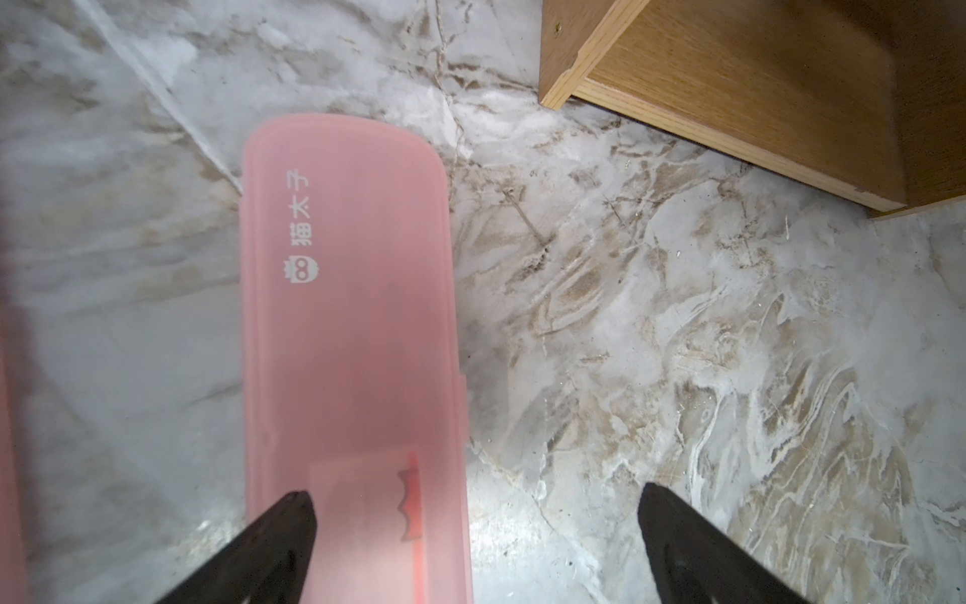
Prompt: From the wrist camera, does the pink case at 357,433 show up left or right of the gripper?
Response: Left.

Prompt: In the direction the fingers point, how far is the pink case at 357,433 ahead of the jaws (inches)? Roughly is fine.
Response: About 1 in.

